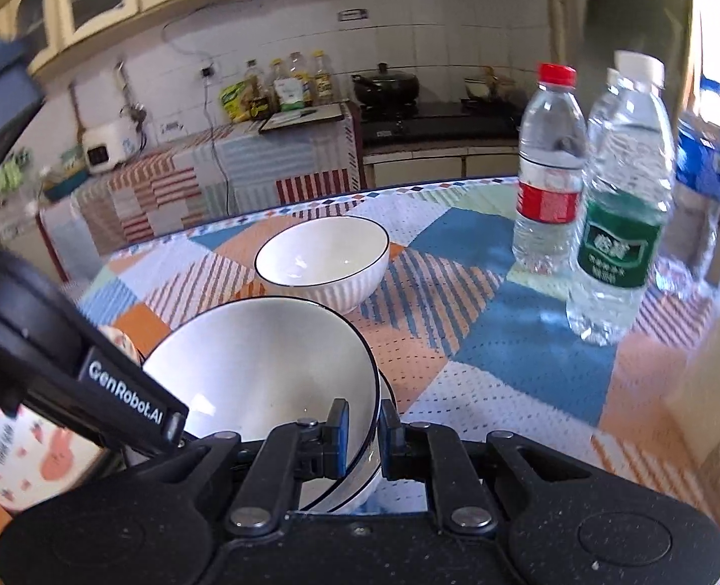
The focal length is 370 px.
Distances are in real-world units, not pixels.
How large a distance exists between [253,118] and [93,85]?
0.881 metres

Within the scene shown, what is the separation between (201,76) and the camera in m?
1.363

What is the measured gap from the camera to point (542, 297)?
0.331 m

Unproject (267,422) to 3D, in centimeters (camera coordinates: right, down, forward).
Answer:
(-4.9, 6.9, 18.8)

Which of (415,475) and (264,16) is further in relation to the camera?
(264,16)

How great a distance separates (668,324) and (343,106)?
130.2 cm

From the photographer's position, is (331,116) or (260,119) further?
(260,119)

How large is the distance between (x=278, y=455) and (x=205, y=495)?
2.0 centimetres

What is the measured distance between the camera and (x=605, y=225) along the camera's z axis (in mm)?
220

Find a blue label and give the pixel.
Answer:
[702, 177]

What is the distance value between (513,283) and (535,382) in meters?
0.125

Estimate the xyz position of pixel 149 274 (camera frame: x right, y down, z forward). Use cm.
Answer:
(-30.5, -3.1, 48.5)

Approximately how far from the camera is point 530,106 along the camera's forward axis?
293 mm

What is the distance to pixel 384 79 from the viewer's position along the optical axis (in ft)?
4.234

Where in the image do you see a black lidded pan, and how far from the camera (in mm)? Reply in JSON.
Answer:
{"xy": [387, 87], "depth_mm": 1285}

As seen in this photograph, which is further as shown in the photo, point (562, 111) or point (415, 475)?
point (562, 111)

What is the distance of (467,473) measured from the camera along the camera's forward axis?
69 mm

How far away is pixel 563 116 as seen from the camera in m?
0.271

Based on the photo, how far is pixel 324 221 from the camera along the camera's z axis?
382 mm
